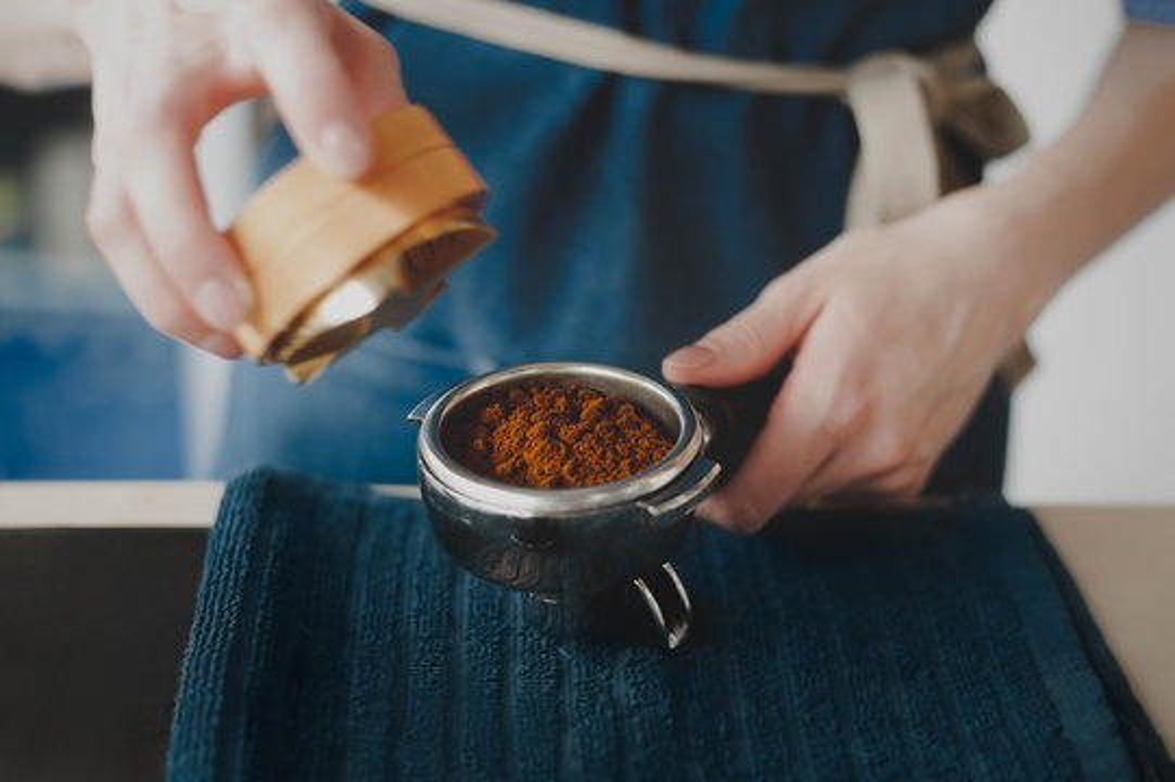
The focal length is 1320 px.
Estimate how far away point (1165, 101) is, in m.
0.49
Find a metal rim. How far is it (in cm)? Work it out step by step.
Position in the image: (559, 496)
Edges: (420, 455), (700, 431)
Span in pixels = √((700 - 420)² + (455 - 431)²) = 281 px
Actual span ≈ 6.8 cm
Depth = focal length · actual span / span in pixels = 1320 · 6.8 / 281 = 31.9 cm
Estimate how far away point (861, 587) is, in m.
0.39
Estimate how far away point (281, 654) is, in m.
0.35
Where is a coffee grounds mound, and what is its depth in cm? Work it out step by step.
Position in the image: (554, 437)
Edges: (444, 435), (672, 444)
Span in pixels = √((672 - 444)² + (444 - 435)²) = 228 px
Actual span ≈ 5.9 cm
Depth = focal length · actual span / span in pixels = 1320 · 5.9 / 228 = 34.2 cm
